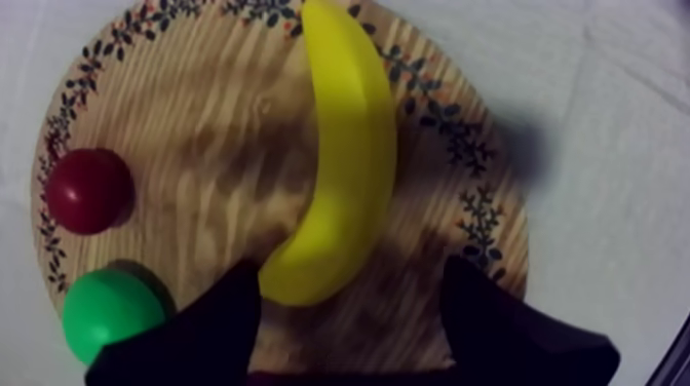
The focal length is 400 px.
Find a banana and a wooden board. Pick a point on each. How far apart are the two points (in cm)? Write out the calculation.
Banana: pixel (344, 154), depth ≈ 17.0 cm
Wooden board: pixel (205, 114), depth ≈ 21.5 cm
Offset across the image ≈ 8.4 cm
Depth offset = 21.5 − 17.0 = 4.5 cm
Distance = √(offset across the image² + depth offset²) = √(8.4² + 4.5²) = 9.5 cm
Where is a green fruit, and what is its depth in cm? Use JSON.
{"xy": [108, 313], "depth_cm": 18.1}
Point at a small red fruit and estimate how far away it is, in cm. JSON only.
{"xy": [86, 189], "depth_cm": 18.5}
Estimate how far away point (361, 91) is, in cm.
16.4
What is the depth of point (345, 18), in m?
0.170
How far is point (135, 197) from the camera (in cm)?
22.7
